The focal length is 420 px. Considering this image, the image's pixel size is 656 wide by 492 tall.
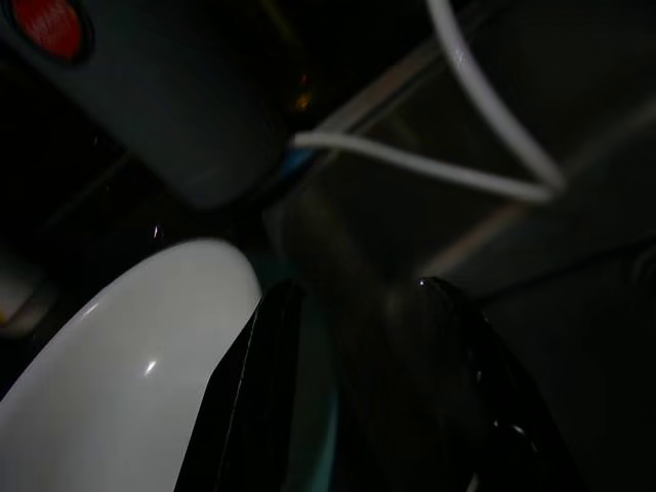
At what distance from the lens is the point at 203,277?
177 millimetres

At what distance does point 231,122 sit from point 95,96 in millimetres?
85

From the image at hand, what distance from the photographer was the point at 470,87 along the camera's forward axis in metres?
0.23

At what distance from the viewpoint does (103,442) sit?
18.0cm

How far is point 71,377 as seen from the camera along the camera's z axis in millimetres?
187

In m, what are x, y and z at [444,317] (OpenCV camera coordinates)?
(0.024, 0.016, 0.088)

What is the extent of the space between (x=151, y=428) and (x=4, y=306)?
29.3 cm

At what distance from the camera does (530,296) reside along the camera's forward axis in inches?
14.53

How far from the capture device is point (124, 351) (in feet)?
0.63

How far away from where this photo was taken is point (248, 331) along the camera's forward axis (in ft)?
0.27

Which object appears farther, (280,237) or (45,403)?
(280,237)

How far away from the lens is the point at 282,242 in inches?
12.13

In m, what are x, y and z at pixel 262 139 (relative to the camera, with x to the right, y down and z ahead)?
(-0.053, -0.078, 0.321)

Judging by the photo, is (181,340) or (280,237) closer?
(181,340)

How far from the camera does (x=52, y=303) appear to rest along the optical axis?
1.332 feet

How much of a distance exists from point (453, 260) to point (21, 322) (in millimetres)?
414

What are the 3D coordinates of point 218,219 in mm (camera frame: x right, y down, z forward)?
(-87, -17, 321)

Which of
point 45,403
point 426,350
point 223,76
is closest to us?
point 426,350

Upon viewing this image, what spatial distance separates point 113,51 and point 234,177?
4.26 inches

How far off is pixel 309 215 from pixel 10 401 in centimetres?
21.7

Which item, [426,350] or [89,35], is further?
[89,35]

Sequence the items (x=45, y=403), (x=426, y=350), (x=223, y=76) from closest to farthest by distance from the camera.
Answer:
(x=426, y=350)
(x=45, y=403)
(x=223, y=76)
